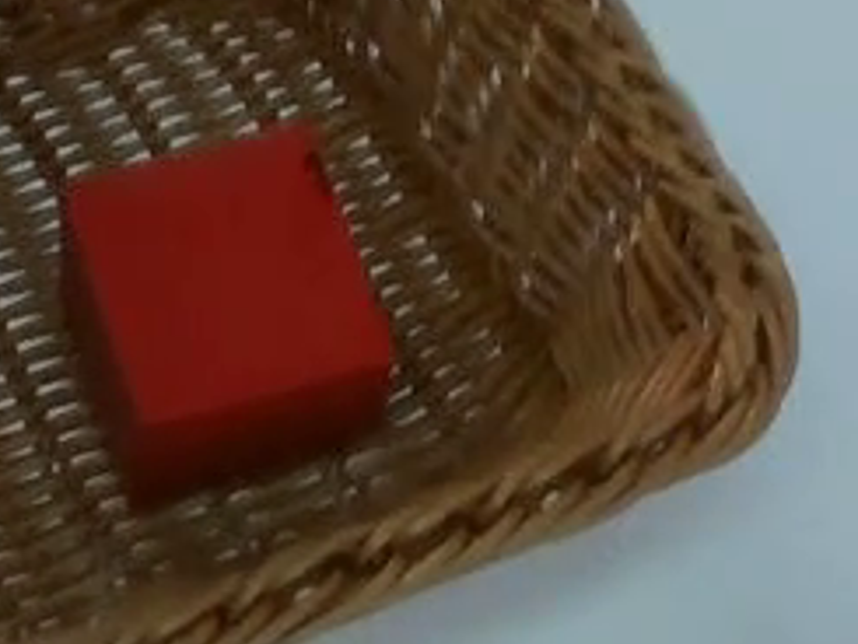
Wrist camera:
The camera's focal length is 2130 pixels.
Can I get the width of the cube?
Just about 6.9 cm.
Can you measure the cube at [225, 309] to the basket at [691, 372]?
Approximately 11.0 cm.
